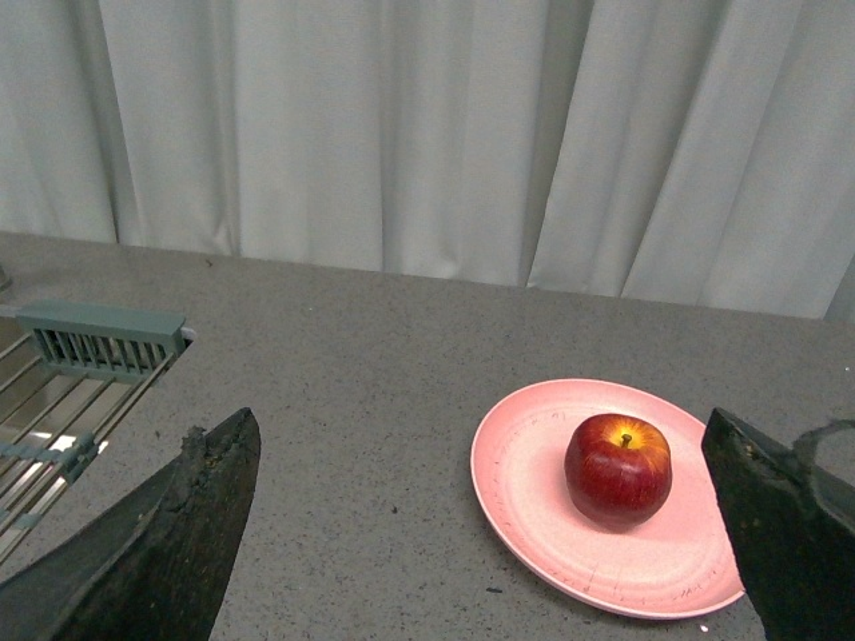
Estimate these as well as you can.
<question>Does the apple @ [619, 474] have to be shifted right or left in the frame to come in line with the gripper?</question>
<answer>Left.</answer>
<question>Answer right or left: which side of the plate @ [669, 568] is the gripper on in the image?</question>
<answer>Left.</answer>
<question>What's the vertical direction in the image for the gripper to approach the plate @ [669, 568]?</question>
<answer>Down.</answer>
